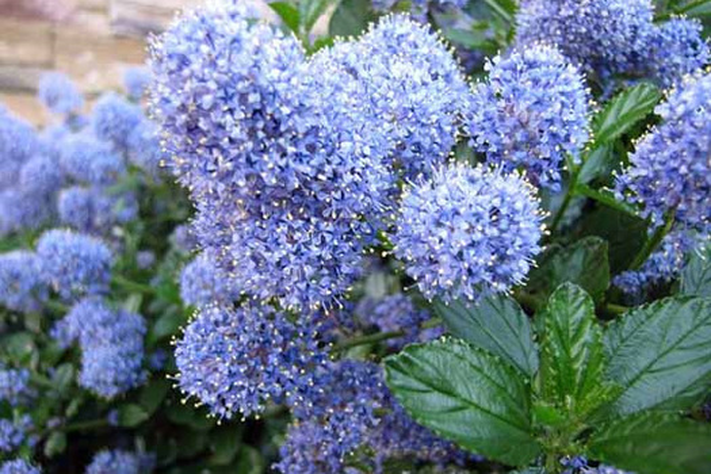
Question: Any idea how wide the blue flower cluster at pixel column 299, row 142 is? I need it in millimetres. Answer in a sentence.
Answer: That'd be about 78 mm.

Question: Determine whether the green leaf at pixel column 466, row 398 is wider than 10 mm. Answer yes or no.
Answer: yes

Question: Please compute the straight-line distance between the green leaf at pixel column 466, row 398 and the round flower head at pixel column 247, row 359. I need it in millimetres. Tell me briefly.
Answer: roughly 76 mm

Question: Is the round flower head at pixel column 247, row 359 more than 27 mm in width? Answer yes or no.
Answer: yes

Question: Grasp planning: width of the blue flower at pixel column 467, row 232? I need it in millimetres. Tell me briefly.
Answer: 39 mm

Question: If you stretched a string from the stem at pixel column 653, row 243 straight to the blue flower at pixel column 467, row 232, how long would it be? I need it in millimetres. Tell me briefly.
Answer: Roughly 70 mm in a straight line.

Question: Along its longest axis, how long is the green leaf at pixel column 466, row 398? I need it in millimetres. Tell me briefly.
Answer: Estimated 43 mm.

